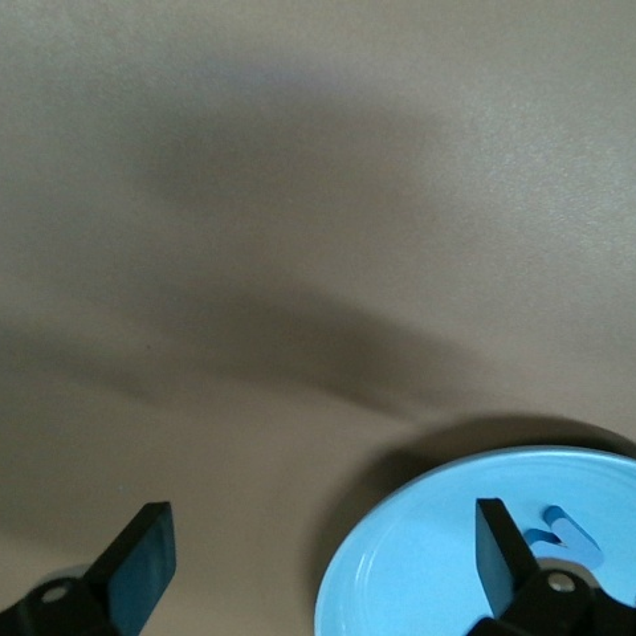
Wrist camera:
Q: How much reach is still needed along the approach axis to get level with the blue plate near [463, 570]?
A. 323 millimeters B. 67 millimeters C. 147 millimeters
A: B. 67 millimeters
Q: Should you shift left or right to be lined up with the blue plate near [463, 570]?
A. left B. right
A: B. right
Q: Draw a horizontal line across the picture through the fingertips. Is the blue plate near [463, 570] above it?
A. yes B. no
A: B. no
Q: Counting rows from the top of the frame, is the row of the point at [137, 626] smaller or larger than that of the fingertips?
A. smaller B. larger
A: B. larger
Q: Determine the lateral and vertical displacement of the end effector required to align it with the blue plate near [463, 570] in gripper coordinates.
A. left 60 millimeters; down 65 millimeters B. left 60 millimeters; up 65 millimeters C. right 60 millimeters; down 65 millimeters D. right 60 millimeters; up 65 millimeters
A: C. right 60 millimeters; down 65 millimeters
